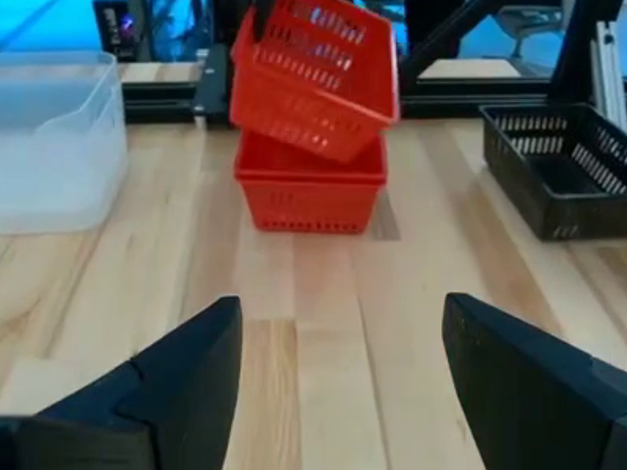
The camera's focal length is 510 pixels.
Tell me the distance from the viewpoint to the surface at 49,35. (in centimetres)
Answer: Estimated at 296.1 centimetres.
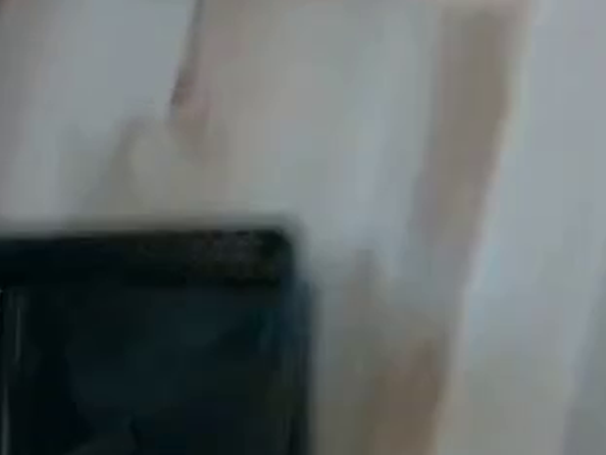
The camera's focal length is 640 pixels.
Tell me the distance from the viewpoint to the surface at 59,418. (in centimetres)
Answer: Estimated at 26.5 centimetres.
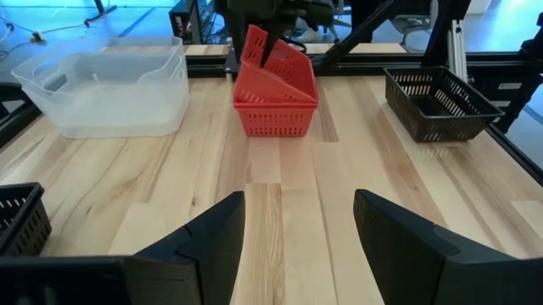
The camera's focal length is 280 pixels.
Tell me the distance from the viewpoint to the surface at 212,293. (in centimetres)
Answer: Estimated at 6.9 centimetres.
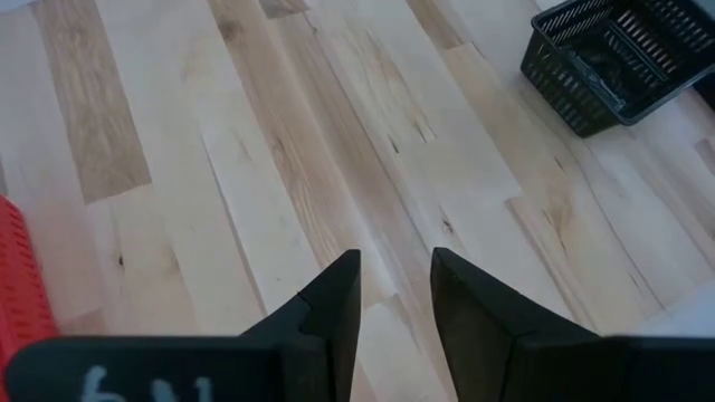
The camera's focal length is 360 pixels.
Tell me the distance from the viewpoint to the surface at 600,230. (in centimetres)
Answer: Estimated at 28.9 centimetres.
